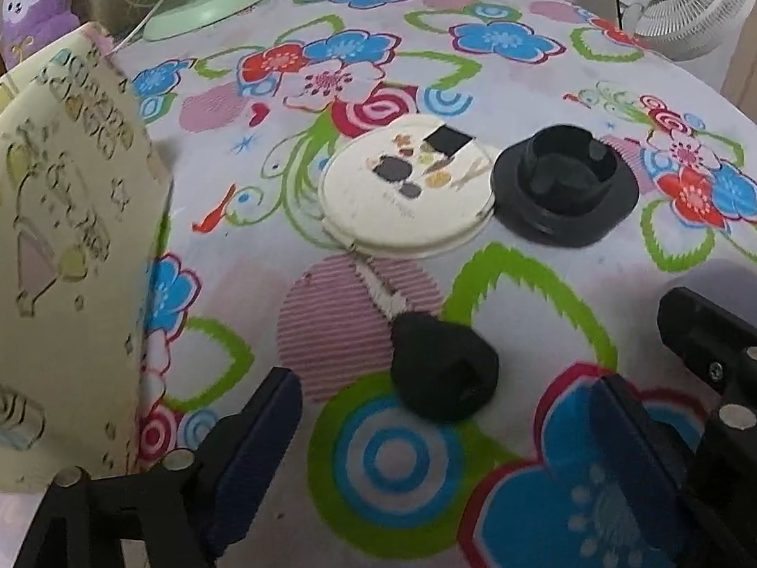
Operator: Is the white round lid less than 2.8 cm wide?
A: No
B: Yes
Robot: A
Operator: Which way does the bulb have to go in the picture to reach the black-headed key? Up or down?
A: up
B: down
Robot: B
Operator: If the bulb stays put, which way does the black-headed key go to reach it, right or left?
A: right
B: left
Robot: A
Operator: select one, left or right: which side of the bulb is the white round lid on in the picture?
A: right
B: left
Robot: B
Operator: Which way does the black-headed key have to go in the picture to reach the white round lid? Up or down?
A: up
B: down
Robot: A
